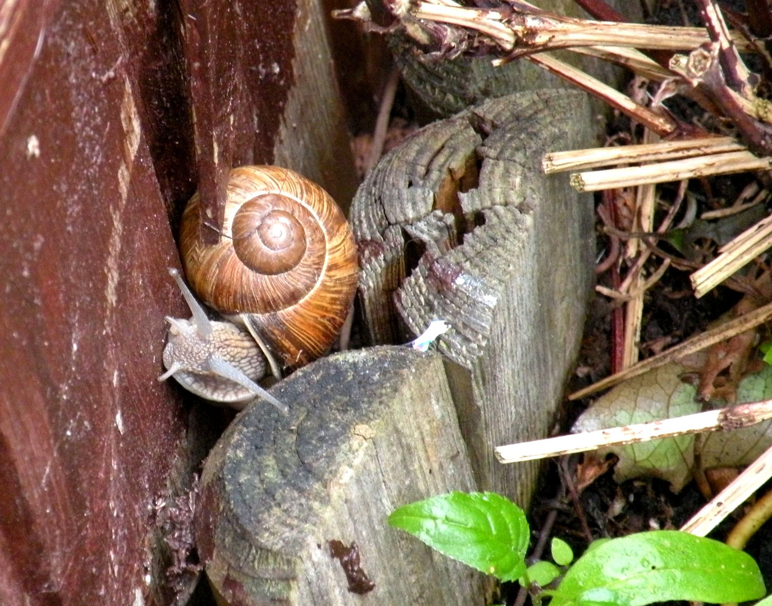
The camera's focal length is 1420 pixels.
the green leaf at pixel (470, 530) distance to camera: 11 inches.
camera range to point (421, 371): 11 inches.
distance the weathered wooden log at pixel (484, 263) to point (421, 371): 1 inch.
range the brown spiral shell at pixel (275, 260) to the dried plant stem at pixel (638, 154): 3 inches.
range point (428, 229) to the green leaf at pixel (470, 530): 3 inches.
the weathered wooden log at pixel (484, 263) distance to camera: 12 inches.
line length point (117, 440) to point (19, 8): 3 inches.
